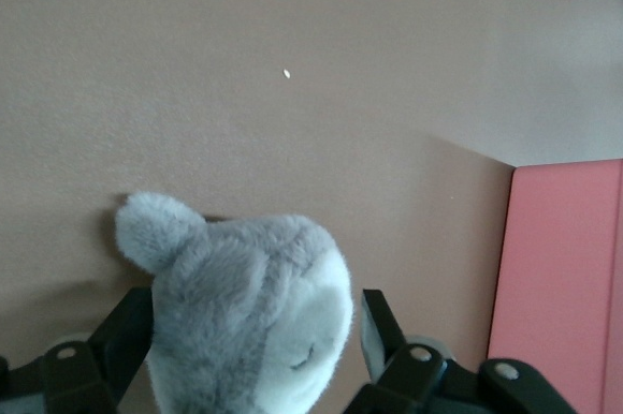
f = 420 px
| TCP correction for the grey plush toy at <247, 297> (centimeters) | left by 0.1 and up by 1.9 |
